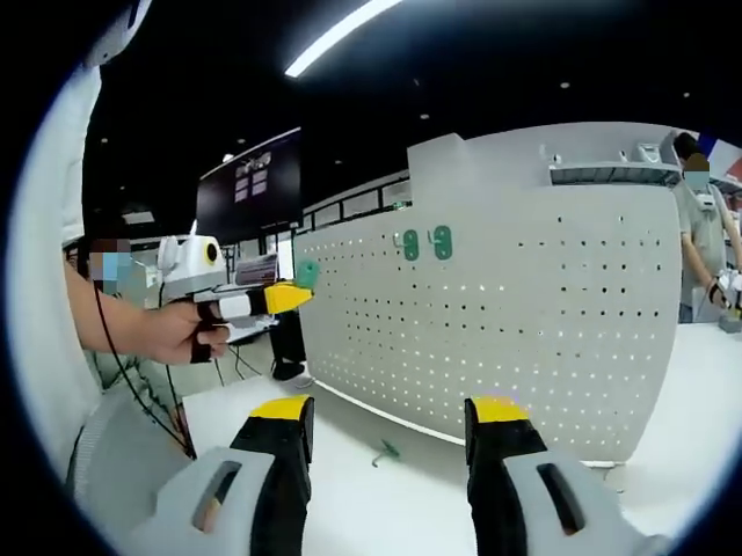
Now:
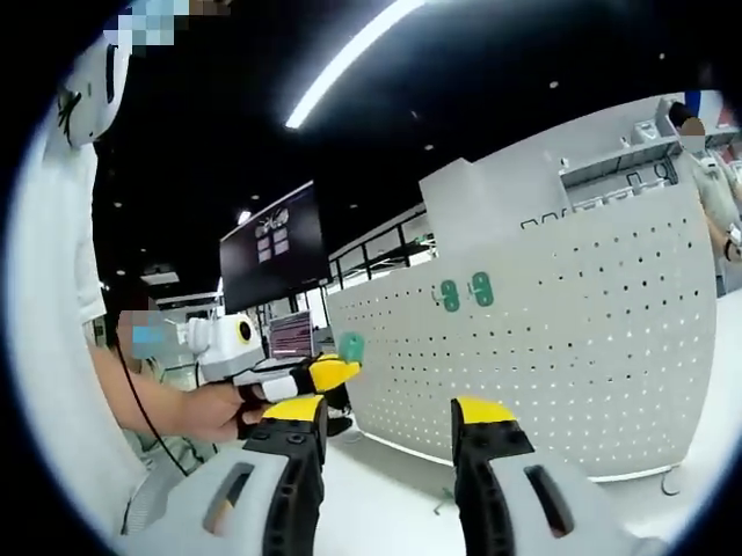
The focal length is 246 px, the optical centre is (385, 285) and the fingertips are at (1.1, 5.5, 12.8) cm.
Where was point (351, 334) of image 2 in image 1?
[308, 262]
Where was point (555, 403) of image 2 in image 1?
[501, 368]
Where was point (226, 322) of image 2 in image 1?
[195, 241]
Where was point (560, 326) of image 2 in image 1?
[515, 291]
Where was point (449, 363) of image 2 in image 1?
[401, 312]
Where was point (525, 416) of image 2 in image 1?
[470, 376]
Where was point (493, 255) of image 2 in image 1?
[459, 212]
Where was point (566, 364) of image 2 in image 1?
[515, 330]
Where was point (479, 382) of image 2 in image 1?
[428, 336]
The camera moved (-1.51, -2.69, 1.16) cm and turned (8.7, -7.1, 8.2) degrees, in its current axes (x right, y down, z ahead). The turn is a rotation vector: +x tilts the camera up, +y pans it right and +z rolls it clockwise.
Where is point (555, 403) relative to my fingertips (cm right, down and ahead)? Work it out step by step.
In image 1: (501, 368)
Lens distortion: too large to triangulate
Depth by eye: about 22.8 cm
Right of the camera: about 21.5 cm
Down from the camera: about 15.0 cm
From the fingertips = (right, down, depth) - fingertips = (21.5, 15.0, 22.8) - (1.1, 5.5, 12.8) = (20.4, 9.5, 10.0) cm
Between the fingers? no
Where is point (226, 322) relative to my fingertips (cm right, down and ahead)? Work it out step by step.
In image 1: (195, 241)
Lens distortion: too large to triangulate
Depth by eye: about 23.3 cm
Right of the camera: about -17.9 cm
Down from the camera: about 4.2 cm
From the fingertips = (right, down, depth) - fingertips = (-17.9, 4.2, 23.3) - (1.1, 5.5, 12.8) = (-19.0, -1.3, 10.5) cm
Between the fingers? no
